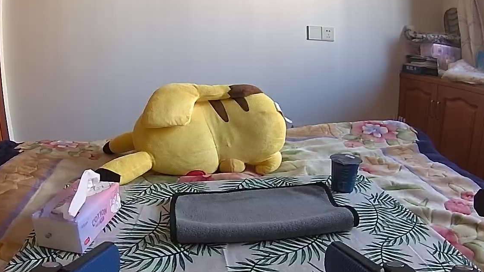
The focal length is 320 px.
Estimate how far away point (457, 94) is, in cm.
126.8
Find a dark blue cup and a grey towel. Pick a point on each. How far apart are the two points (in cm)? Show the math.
Dark blue cup: pixel (345, 172), depth ≈ 59.7 cm
Grey towel: pixel (260, 215), depth ≈ 51.2 cm
Difference in the image plane ≈ 19.1 cm
Depth difference = 59.7 - 51.2 = 8.5 cm
Straight-line distance = √(difference in the image plane² + depth difference²) = √(19.1² + 8.5²) = 20.9 cm
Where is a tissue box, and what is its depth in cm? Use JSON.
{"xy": [78, 217], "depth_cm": 40.9}
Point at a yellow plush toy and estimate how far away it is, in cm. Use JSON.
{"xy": [209, 135], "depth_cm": 75.0}
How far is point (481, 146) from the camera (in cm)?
113.2
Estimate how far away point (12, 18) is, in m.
1.431
